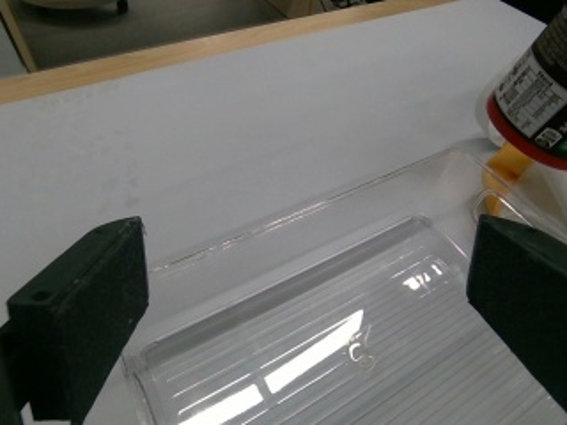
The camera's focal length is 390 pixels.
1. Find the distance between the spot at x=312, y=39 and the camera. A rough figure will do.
20 in
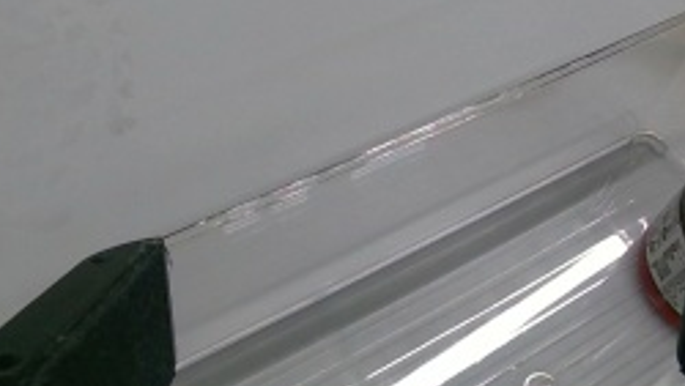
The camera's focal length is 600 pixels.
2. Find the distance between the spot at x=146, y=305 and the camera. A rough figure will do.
3 in
